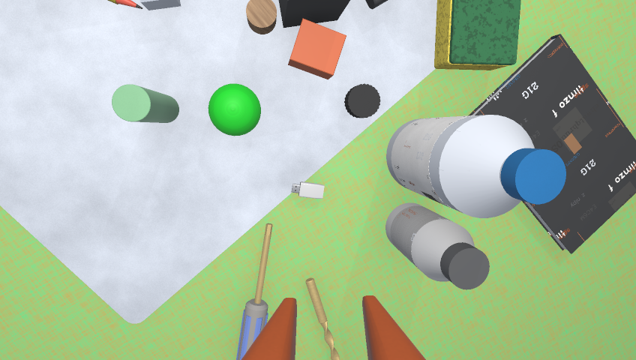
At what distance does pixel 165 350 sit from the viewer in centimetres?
35.9

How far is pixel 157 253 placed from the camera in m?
0.34

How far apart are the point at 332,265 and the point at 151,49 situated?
0.830 ft

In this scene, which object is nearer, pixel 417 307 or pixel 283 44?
pixel 283 44

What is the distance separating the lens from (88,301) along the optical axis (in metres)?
0.34

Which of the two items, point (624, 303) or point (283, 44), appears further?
point (624, 303)

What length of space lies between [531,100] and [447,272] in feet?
0.67

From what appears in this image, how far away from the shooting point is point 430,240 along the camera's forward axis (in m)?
0.28

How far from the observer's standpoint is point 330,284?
37.1cm

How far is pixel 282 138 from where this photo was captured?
345 mm

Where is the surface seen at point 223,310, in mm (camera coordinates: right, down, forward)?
(-90, 125, 361)

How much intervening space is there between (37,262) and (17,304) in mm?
42

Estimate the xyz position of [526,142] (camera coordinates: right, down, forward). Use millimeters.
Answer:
(128, -23, 232)

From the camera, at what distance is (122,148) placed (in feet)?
1.08

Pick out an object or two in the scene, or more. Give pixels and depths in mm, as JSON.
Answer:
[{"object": "screwdriver", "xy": [255, 305], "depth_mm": 345}, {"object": "cylinder", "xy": [144, 105], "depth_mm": 249}, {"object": "plug", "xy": [308, 190], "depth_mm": 346}, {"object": "ball", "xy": [234, 109], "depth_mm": 294}, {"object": "block", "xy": [316, 49], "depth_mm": 309}, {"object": "cap", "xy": [362, 100], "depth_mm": 334}]

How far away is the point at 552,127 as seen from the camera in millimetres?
365

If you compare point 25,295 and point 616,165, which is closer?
point 25,295

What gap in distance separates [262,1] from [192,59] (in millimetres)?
78
